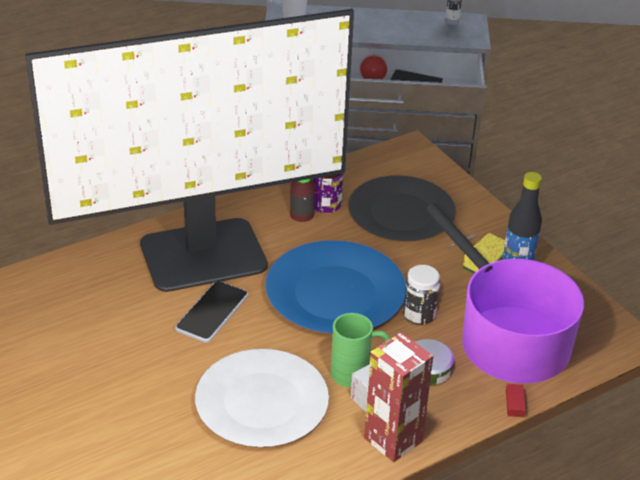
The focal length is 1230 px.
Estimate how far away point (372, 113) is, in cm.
369.9
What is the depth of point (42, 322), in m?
2.198
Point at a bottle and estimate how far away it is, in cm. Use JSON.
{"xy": [302, 200], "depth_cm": 241.2}
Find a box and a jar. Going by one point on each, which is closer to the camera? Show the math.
Box: at (397, 396), depth ~ 188.1 cm
Jar: at (421, 295), depth ~ 217.3 cm
Compare the depths: 188.1 < 217.3
Closer: box
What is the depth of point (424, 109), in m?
3.479
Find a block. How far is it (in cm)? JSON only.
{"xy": [515, 400], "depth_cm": 206.3}
